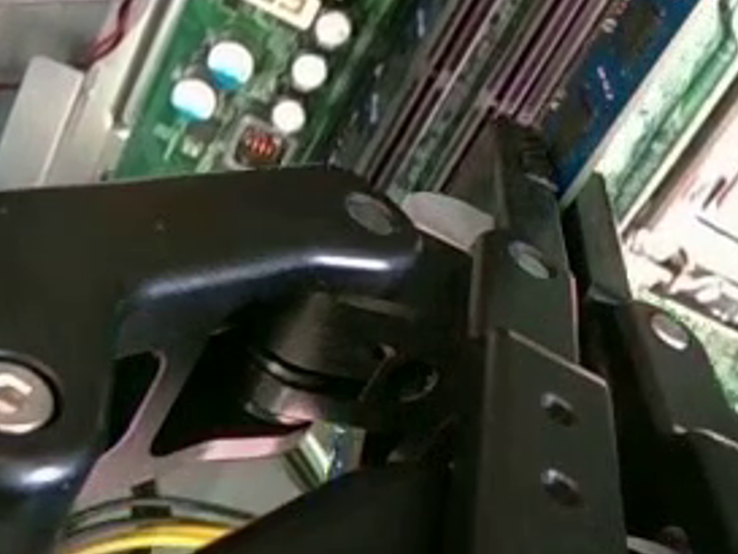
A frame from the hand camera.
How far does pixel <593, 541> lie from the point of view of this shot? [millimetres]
81mm
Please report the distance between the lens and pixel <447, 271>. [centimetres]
12.5cm
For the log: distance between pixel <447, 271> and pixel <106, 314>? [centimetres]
4.8cm
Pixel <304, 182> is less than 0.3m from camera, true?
Yes
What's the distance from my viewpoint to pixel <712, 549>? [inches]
3.6in
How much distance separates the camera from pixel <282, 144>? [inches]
7.7in
